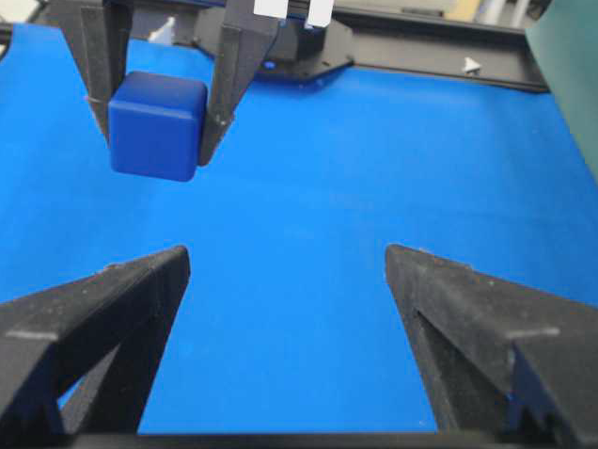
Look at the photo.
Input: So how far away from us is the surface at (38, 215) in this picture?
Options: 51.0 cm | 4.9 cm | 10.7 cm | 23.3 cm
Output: 51.0 cm
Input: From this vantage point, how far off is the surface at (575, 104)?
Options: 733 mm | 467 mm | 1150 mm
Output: 733 mm
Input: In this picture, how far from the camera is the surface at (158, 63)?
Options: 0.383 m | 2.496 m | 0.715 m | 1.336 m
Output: 0.715 m
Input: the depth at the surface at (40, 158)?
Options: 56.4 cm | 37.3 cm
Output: 56.4 cm
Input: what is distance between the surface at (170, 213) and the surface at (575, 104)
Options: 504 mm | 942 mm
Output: 504 mm
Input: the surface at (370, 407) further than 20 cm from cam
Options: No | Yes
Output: Yes
